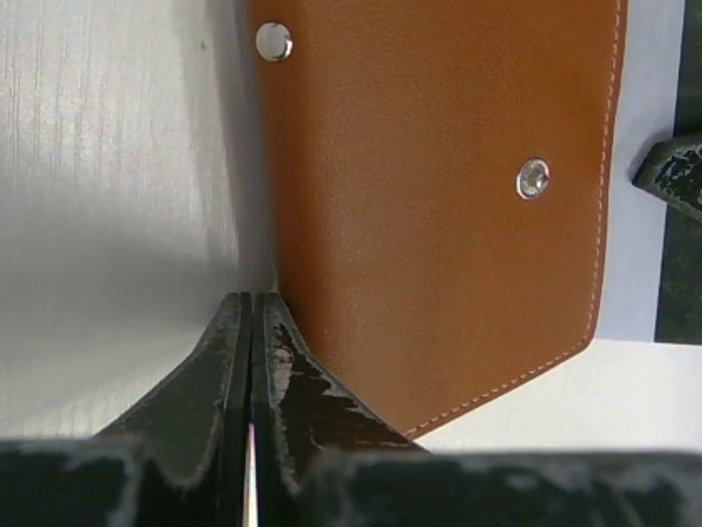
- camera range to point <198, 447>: 2.9 inches
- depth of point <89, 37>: 4.5 inches
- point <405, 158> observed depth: 5.5 inches
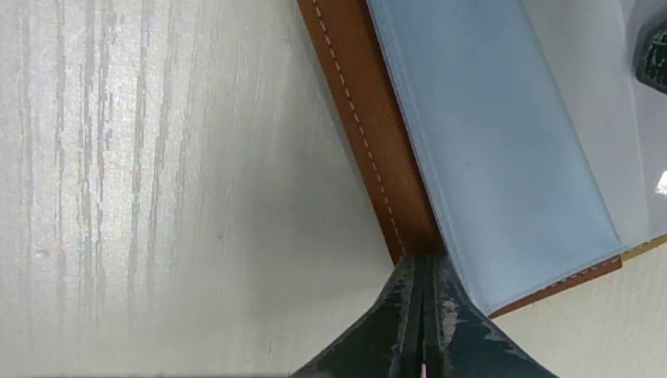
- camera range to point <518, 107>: 5.1 inches
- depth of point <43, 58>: 5.1 inches
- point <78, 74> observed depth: 5.1 inches
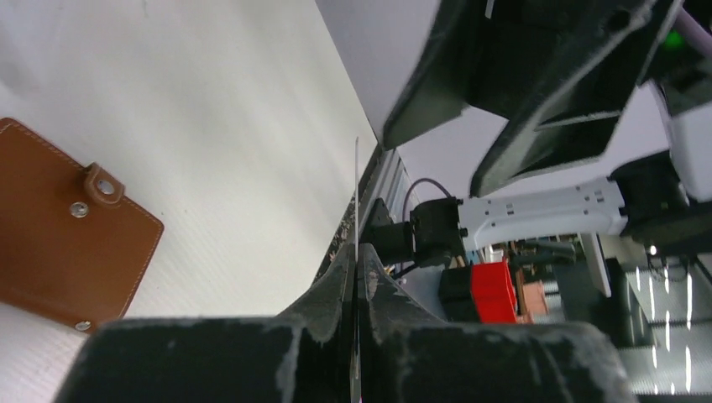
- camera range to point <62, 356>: 7.7 inches
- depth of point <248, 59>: 15.9 inches
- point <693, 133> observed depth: 11.7 inches
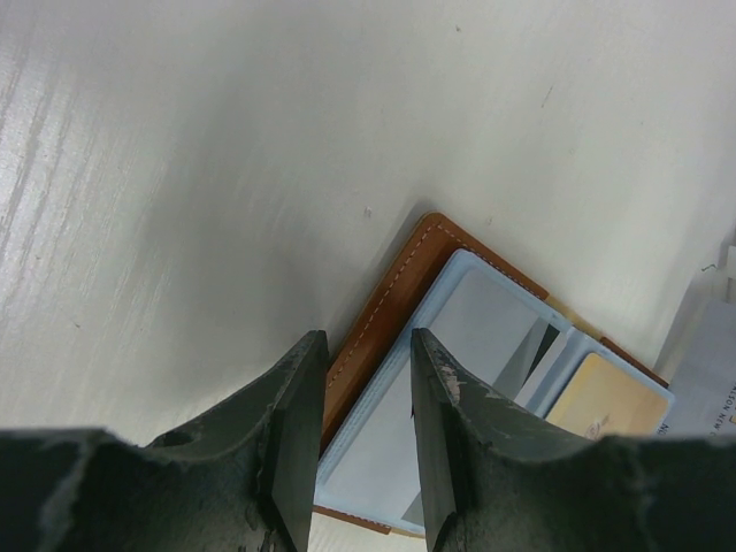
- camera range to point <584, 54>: 6.0 inches
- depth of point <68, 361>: 4.8 inches
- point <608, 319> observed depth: 7.4 inches
